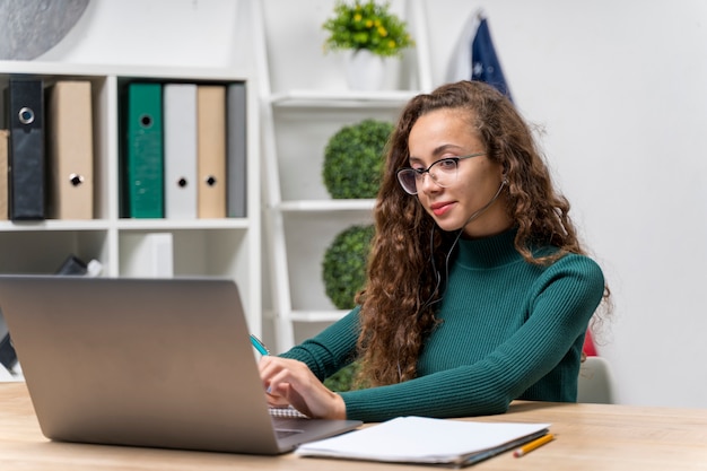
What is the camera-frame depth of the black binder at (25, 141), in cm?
240.4
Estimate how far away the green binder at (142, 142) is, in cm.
252.5
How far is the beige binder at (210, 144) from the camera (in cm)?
259.0
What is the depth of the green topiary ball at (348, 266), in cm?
286.5
